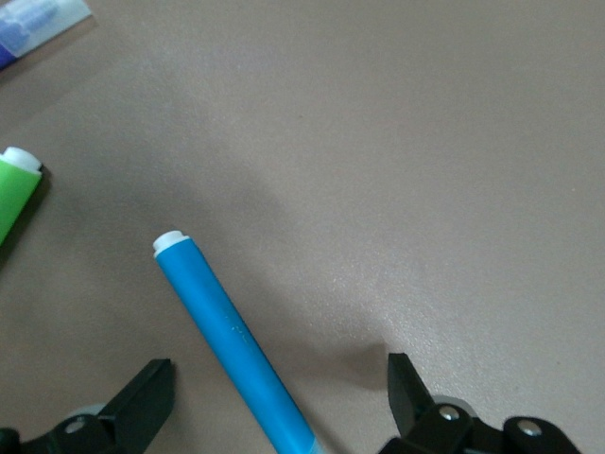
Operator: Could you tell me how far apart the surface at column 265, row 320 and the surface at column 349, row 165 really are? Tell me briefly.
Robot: My estimate is 72 mm.
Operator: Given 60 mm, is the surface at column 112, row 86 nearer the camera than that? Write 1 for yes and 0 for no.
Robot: 0
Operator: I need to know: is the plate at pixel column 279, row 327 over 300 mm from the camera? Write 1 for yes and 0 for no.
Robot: No plate in view, so I can't say.
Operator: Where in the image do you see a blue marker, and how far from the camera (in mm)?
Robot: column 228, row 337, 133 mm
